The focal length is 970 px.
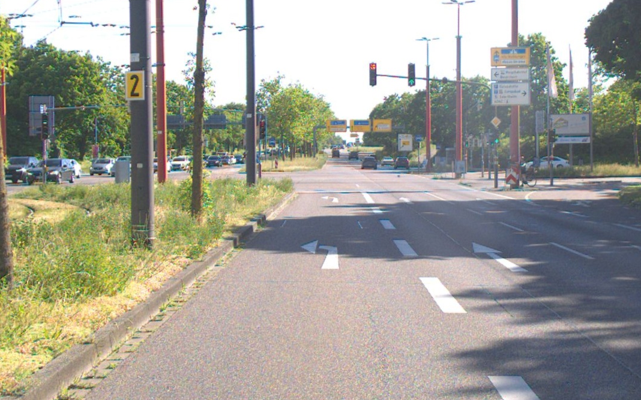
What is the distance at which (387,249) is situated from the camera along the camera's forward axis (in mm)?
17097

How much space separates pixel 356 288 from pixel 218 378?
510 cm

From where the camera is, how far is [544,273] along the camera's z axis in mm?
13578

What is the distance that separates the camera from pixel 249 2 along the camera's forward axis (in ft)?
104

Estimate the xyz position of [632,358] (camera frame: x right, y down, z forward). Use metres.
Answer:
(2.50, 1.21, 7.77)

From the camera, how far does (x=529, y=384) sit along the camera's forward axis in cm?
674

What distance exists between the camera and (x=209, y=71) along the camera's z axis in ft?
64.0

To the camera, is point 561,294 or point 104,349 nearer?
point 104,349

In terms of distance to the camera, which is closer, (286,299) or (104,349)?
(104,349)

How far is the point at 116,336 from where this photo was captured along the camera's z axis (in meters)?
7.89

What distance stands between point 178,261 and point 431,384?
6514 mm

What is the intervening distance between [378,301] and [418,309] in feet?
1.71

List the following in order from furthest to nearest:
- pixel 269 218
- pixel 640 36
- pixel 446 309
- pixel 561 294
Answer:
pixel 640 36 > pixel 269 218 > pixel 561 294 > pixel 446 309

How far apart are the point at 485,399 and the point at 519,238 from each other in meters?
13.7

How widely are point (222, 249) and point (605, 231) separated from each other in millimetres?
10582

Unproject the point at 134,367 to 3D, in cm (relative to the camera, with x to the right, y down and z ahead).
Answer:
(-136, 117, 718)

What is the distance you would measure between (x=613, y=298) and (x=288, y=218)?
14296mm

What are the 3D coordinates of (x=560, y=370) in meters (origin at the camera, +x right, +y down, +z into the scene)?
(1.80, 1.22, 7.29)

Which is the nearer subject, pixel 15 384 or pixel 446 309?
pixel 15 384

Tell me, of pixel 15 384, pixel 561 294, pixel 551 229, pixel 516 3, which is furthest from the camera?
pixel 516 3

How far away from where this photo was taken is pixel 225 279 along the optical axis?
492 inches

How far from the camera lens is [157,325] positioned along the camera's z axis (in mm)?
9032

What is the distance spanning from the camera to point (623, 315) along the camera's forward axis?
9.91 metres
